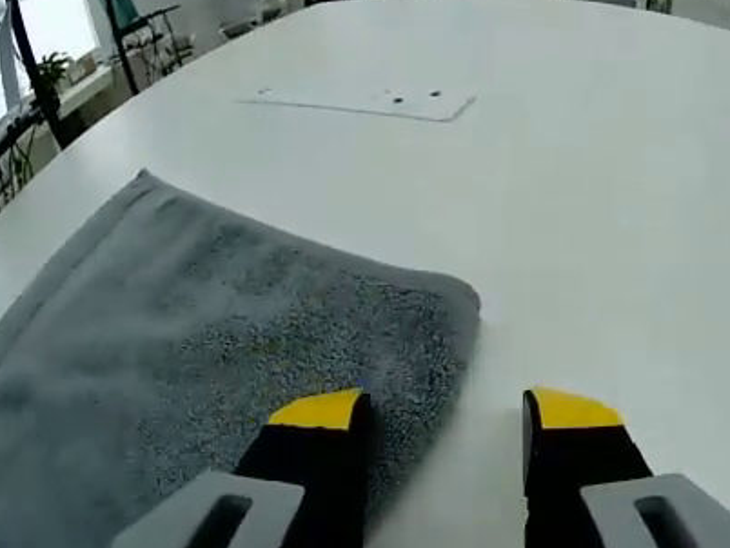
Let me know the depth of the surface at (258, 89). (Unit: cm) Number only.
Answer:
43.6
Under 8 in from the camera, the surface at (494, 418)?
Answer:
Yes.
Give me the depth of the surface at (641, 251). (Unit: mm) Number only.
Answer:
155
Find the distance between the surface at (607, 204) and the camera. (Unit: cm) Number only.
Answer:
18.1
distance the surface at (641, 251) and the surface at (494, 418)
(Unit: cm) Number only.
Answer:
11.3
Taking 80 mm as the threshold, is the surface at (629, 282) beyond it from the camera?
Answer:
Yes.
